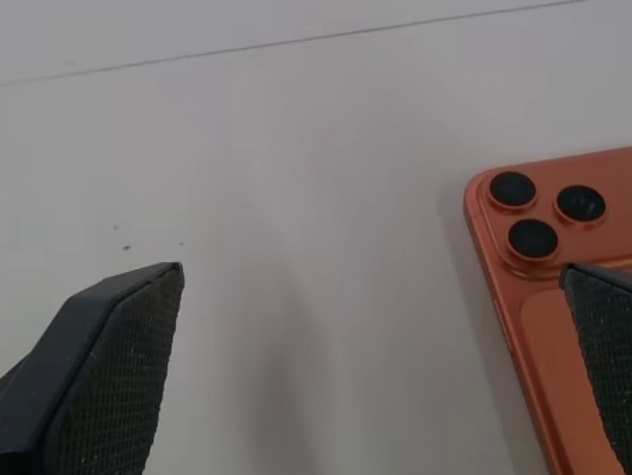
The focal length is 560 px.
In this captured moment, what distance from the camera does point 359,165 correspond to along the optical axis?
196mm

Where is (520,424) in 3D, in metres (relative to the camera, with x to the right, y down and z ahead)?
(0.055, 0.050, 0.148)

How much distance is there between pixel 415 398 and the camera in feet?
0.51

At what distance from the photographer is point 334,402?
15.6cm

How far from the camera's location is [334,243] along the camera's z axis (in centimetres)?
18.1

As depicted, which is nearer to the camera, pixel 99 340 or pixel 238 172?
pixel 99 340

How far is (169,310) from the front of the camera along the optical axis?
0.10m

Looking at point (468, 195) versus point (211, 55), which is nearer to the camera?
point (468, 195)

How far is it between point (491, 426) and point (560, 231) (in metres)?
0.06

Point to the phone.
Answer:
[558,357]

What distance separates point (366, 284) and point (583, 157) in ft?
0.27

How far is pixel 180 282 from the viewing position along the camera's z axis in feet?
0.34

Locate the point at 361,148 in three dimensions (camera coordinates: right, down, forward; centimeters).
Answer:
(1.6, -3.2, 19.9)

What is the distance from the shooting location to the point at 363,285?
0.573ft

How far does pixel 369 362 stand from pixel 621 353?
8.7 cm

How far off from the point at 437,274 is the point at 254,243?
60 millimetres

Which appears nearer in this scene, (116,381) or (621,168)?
(116,381)

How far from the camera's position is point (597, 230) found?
0.16 m
